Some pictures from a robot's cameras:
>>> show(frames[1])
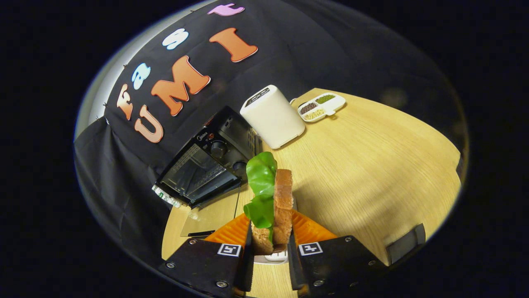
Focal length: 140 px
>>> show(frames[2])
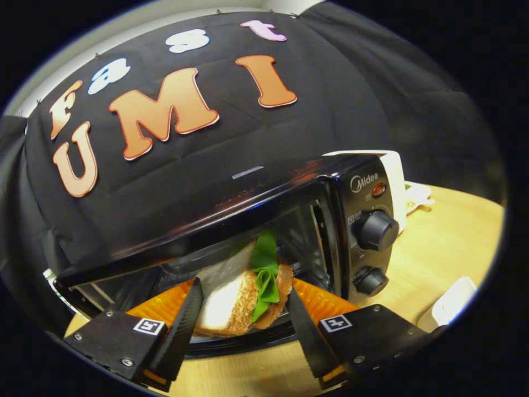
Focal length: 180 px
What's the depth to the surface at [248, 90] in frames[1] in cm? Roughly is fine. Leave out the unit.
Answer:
62
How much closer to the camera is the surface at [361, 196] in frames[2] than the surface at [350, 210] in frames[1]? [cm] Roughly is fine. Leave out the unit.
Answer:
4
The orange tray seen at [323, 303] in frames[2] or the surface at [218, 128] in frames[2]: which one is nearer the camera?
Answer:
orange tray seen at [323, 303] in frames[2]
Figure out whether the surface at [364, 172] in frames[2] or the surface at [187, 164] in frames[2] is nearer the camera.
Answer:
surface at [364, 172] in frames[2]
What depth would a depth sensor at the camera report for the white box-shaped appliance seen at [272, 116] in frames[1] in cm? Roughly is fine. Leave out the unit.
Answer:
31
